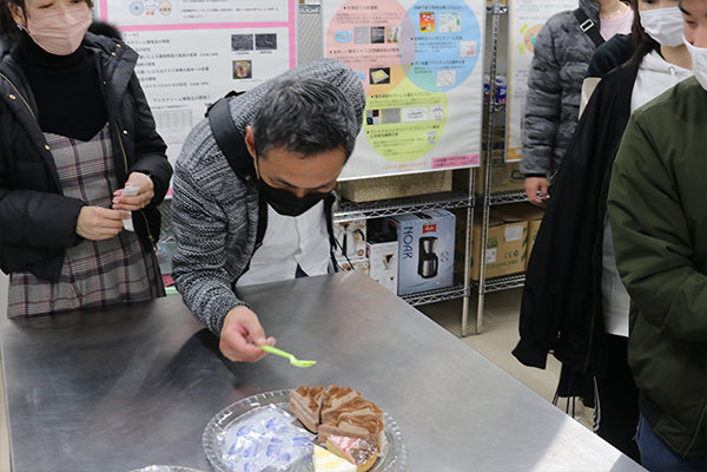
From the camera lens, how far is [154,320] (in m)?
1.64

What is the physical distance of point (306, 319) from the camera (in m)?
1.65

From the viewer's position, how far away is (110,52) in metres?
1.95

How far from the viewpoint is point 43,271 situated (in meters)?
1.82

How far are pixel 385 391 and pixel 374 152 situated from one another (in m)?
2.02

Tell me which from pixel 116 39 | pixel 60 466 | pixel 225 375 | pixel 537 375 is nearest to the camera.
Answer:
pixel 60 466

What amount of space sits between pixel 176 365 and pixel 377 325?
461mm

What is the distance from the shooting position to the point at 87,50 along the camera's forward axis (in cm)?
192

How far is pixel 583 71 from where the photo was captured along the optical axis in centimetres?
283

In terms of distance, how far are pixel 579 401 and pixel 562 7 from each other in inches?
76.5

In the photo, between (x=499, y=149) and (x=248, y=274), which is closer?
(x=248, y=274)

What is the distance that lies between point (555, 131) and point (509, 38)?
67 centimetres

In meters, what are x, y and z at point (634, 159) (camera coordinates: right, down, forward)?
(0.55, -0.15, 1.36)

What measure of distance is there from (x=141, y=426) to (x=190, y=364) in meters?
0.24

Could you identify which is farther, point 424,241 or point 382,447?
point 424,241

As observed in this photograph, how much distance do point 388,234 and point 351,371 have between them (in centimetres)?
217

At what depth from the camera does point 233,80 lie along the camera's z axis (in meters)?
2.93

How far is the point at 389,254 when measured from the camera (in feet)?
11.4

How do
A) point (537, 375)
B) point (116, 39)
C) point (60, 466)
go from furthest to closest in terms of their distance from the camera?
point (537, 375) > point (116, 39) > point (60, 466)

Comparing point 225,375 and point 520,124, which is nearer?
point 225,375

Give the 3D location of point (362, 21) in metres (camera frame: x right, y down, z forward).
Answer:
(0.04, -0.94, 3.08)

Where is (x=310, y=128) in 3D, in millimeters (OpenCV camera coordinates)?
(-76, -191, 1234)

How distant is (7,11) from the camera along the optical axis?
182 centimetres
